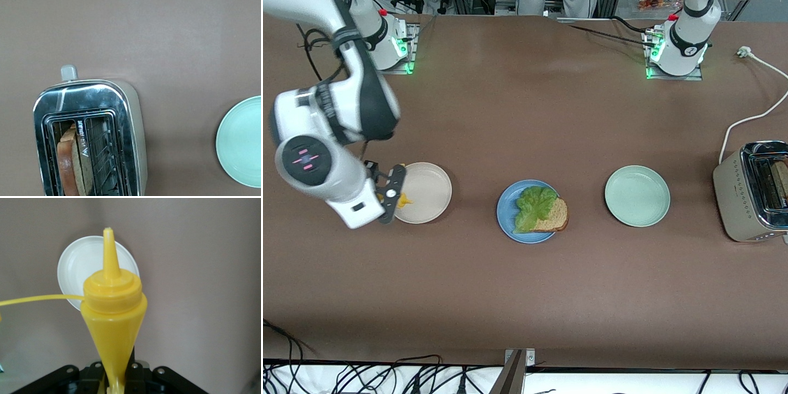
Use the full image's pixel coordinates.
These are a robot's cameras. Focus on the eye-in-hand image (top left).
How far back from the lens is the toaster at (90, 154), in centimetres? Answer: I'd say 43 centimetres.
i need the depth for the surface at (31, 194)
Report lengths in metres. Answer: The depth is 0.63 metres.
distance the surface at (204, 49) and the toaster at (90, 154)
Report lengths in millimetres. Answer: That's roughly 320 millimetres.
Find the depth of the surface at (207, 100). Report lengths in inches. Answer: Maybe 22 inches.
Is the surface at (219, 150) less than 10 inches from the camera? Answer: No
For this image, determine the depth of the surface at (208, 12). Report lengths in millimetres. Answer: Roughly 558 millimetres.
